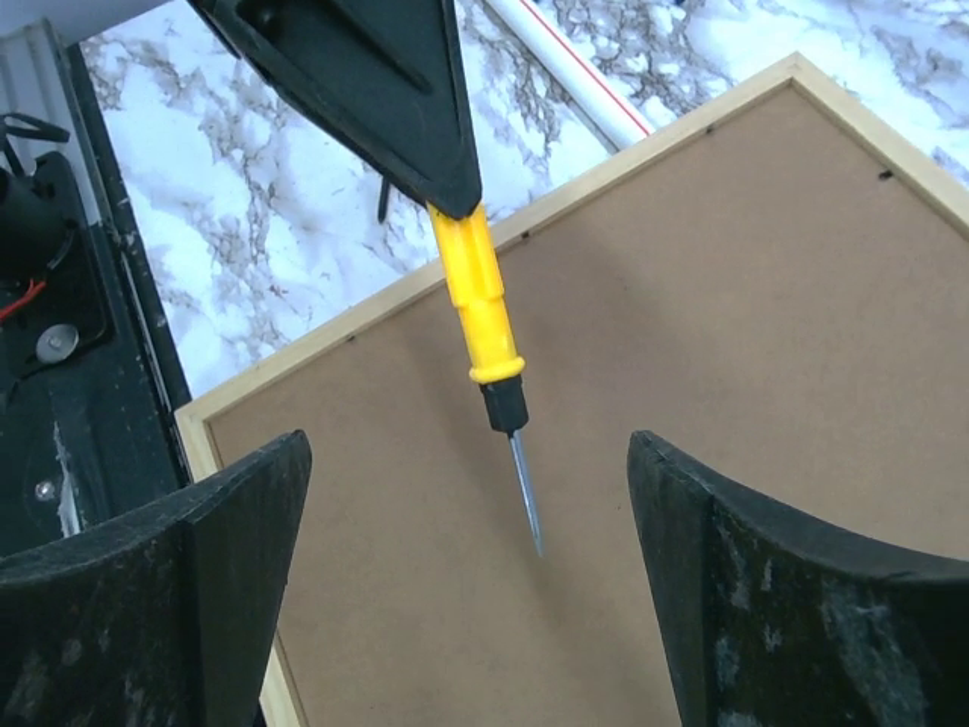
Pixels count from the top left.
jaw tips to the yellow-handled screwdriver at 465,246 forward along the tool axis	0.06 m
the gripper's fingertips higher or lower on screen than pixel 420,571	higher
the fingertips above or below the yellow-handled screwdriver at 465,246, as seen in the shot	below
